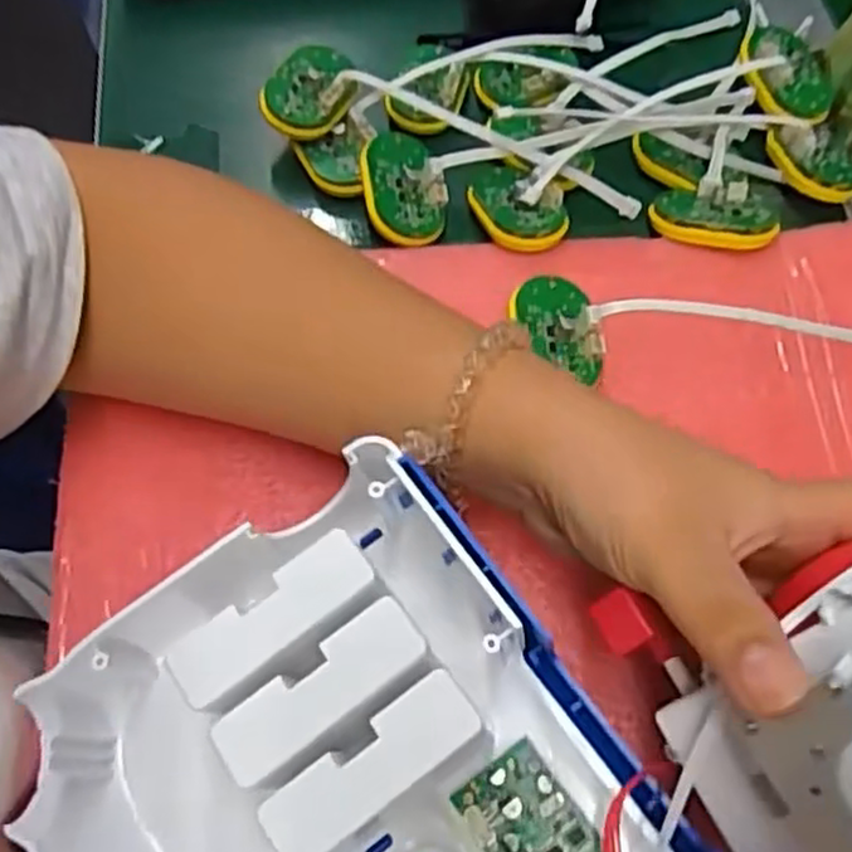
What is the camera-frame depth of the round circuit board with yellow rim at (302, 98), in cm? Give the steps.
Edge pixels: (341, 53), (277, 131)
Actual size parallel to the image plane ≈ 4.7 cm
Size in the image = √((341 - 277)² + (131 - 53)²) = 101 px
Focal length ≈ 850 px
Depth = focal length · actual size / size in the image = 850 · 4.7 / 101 = 39.6 cm
